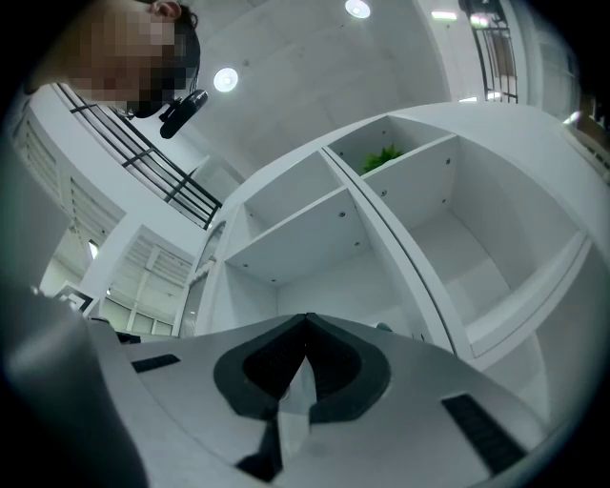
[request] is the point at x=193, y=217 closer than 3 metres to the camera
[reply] yes
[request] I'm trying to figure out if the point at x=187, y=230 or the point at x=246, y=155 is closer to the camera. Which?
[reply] It looks like the point at x=187, y=230 is nearer.
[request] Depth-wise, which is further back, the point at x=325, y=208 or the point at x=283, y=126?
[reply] The point at x=283, y=126 is deeper.
